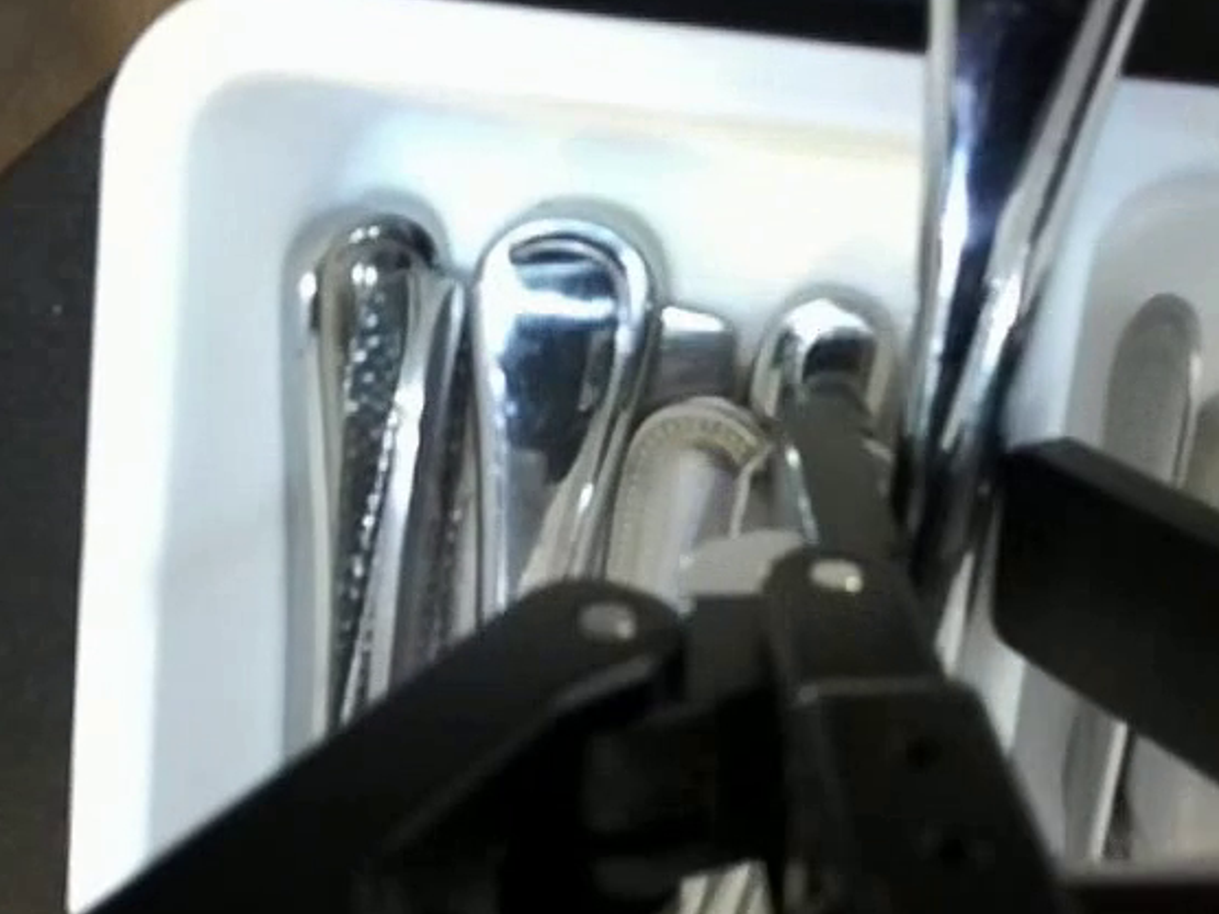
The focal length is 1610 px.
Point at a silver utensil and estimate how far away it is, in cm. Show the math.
Location: (376, 296)
Edge pixels: (302, 473), (458, 471)
Size in the image = √((458 - 302)² + (473 - 471)²) = 156 px
Physical size ≈ 1.9 cm
Distance = focal length × physical size / size in the image = 1610 × 1.9 / 156 = 19.6 cm
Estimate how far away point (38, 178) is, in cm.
21.9
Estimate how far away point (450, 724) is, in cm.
10.8
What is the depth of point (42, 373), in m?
0.22
